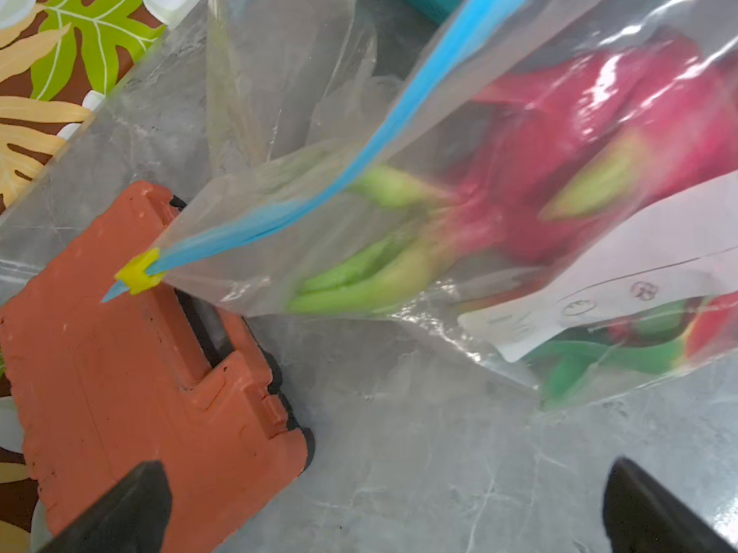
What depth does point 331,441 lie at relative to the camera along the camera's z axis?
0.350 m

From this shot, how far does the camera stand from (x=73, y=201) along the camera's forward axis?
1.612ft

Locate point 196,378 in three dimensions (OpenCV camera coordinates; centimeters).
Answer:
(-12.6, 6.9, 33.9)

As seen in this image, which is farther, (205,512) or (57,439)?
(57,439)

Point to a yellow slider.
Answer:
[137, 274]

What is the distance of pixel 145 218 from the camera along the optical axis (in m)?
0.377

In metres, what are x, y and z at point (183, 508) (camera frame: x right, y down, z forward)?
(-0.124, 0.144, 0.317)

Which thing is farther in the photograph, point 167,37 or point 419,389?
point 167,37

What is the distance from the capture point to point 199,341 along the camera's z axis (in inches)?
15.21

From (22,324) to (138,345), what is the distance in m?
0.127

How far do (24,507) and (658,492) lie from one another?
52.6cm

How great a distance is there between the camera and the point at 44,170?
52.8 centimetres

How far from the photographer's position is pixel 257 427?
0.310 metres

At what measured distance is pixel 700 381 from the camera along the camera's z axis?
11.00 inches

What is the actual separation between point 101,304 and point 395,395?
0.249 meters

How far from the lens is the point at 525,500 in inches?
11.85

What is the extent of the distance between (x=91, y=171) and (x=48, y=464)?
283 millimetres

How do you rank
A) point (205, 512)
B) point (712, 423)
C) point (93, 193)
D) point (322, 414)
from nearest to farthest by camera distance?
point (712, 423) < point (205, 512) < point (322, 414) < point (93, 193)
